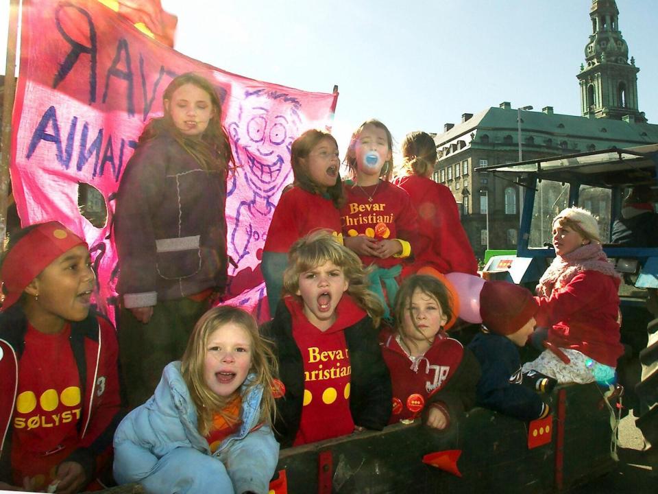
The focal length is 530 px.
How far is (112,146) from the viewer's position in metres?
2.57

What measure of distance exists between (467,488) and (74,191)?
2.17 m

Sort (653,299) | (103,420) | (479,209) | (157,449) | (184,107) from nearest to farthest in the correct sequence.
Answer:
(157,449) < (103,420) < (184,107) < (653,299) < (479,209)

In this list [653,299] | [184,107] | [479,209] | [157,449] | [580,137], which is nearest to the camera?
[157,449]

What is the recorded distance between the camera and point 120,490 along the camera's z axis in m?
1.32

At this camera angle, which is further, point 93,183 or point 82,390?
point 93,183

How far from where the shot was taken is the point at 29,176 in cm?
230

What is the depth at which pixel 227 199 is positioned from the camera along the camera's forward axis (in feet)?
10.5

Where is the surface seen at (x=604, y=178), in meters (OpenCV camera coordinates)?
(2.45, -0.61, 4.67)

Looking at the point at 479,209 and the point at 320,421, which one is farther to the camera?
the point at 479,209

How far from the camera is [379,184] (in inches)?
114

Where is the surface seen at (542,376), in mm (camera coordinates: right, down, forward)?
(1198, 725, 2947)

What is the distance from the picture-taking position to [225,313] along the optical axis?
1.88 m

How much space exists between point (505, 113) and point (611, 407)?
224 centimetres

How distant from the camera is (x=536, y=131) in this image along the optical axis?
194 inches

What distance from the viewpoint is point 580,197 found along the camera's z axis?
4801 mm

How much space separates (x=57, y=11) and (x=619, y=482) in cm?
391

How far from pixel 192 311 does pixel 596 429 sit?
215 centimetres

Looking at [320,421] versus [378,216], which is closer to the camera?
[320,421]

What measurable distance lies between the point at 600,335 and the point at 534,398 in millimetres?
1027

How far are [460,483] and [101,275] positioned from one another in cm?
185

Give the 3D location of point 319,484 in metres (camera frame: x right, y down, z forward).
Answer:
(-0.03, 0.79, 1.74)

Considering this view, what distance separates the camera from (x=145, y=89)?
266 centimetres
